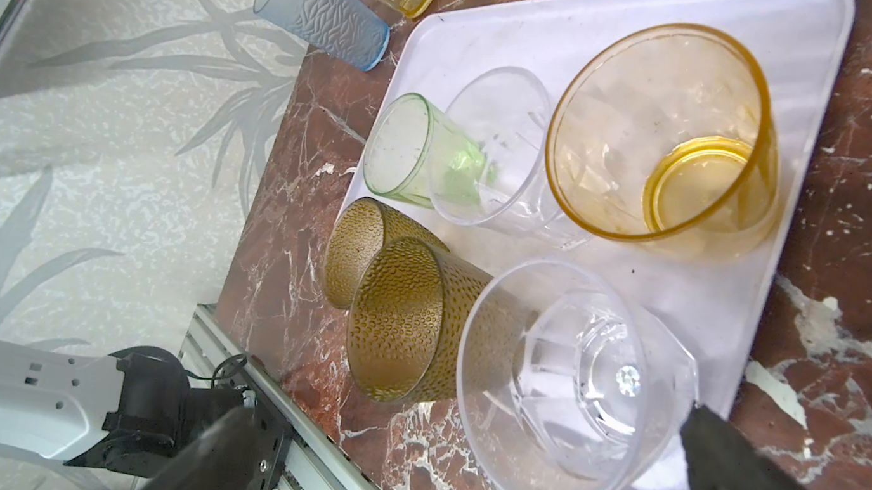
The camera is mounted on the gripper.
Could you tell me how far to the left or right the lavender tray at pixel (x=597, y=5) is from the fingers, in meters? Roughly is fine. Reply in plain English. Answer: For the fingers to line up with the lavender tray at pixel (x=597, y=5), the hand should shift 0.09 m to the right.
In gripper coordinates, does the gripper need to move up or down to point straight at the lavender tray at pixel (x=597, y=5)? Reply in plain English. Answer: In gripper coordinates, pointing straight at the lavender tray at pixel (x=597, y=5) requires the gripper to move up.
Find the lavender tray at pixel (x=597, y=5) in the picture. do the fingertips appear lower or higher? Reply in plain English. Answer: The fingertips are lower in the picture.
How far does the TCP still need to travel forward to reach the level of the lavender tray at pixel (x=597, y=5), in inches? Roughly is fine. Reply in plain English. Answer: The forward distance from the fingertips along the gripper's pointing direction to the lavender tray at pixel (x=597, y=5) is 11 in.
